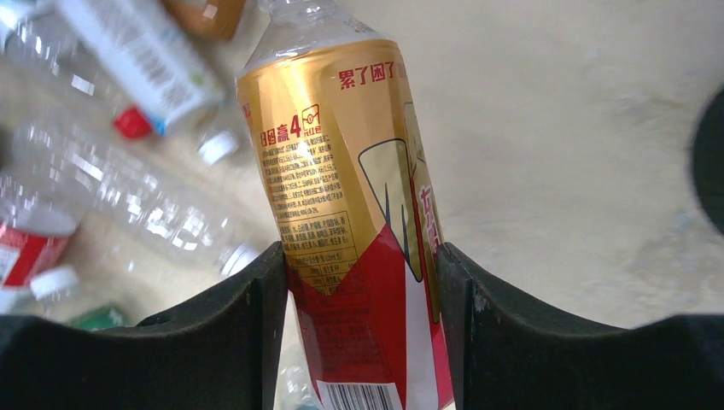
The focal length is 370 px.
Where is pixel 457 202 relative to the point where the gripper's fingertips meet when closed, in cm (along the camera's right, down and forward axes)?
(8.2, -2.3, 18.7)

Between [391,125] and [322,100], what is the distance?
23 millimetres

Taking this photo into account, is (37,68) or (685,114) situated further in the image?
(685,114)

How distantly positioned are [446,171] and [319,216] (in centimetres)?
23.6

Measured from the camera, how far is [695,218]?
0.333 metres

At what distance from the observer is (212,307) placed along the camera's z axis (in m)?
0.079

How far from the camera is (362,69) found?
0.115 meters

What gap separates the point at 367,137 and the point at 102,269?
1.157 feet

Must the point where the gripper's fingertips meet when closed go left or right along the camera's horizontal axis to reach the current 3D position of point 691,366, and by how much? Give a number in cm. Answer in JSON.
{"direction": "right", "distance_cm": 3.0}

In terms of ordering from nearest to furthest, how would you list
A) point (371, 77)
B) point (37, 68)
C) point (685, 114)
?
1. point (371, 77)
2. point (37, 68)
3. point (685, 114)

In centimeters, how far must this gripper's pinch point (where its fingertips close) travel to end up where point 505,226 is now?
22.6

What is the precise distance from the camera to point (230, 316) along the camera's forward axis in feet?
0.247

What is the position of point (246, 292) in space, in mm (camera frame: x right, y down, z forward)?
(-30, 20, 89)

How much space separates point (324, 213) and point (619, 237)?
12.89 inches

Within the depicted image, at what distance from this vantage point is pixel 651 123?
32.9cm

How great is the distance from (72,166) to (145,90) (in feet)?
0.282

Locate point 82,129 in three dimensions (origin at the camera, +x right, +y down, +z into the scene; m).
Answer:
(-0.233, -0.065, 0.295)

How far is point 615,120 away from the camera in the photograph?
1.082 ft

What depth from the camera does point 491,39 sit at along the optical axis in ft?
1.078

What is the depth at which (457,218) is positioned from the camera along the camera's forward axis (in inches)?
13.30

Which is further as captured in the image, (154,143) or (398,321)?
(154,143)

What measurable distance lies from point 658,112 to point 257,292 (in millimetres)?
389

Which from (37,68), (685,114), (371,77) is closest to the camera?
(371,77)

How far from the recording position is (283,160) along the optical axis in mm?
120

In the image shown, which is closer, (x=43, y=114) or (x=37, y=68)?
(x=37, y=68)

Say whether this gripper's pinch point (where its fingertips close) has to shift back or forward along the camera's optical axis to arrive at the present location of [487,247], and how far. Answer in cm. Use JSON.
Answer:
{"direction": "forward", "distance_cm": 18.9}

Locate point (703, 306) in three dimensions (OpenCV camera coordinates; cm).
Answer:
(31.0, 8.9, 33.7)
